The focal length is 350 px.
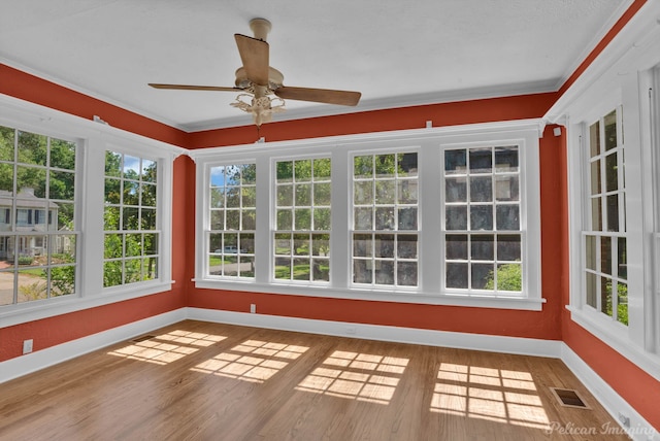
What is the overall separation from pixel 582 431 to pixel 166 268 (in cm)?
493

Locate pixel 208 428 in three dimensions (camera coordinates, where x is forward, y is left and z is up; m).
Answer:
(2.44, 0.85, -1.46)

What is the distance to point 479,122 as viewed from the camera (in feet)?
13.0

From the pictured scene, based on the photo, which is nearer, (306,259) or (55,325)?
(55,325)

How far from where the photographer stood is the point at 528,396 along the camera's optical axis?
2.89m

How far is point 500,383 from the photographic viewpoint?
3.11m

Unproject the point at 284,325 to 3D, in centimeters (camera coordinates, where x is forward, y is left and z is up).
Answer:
(475, 63, -144)

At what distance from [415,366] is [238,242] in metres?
2.99

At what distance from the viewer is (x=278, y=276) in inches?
194

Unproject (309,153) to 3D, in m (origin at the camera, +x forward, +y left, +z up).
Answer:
(4.73, 0.27, 0.92)

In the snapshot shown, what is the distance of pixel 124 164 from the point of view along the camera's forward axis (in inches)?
177

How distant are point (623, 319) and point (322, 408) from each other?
237cm

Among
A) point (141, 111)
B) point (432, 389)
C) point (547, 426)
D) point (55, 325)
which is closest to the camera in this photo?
point (547, 426)

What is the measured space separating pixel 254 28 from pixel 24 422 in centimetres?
334

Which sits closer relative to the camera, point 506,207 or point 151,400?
point 151,400

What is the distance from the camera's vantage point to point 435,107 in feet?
13.6

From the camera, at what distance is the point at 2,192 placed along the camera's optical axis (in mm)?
3246

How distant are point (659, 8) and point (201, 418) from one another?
376 centimetres

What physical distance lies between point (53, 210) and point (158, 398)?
7.59 feet

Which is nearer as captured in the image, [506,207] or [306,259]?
[506,207]

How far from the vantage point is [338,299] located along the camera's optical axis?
4.52m

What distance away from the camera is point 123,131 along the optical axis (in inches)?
164

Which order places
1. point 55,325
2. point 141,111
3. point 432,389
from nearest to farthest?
1. point 432,389
2. point 55,325
3. point 141,111
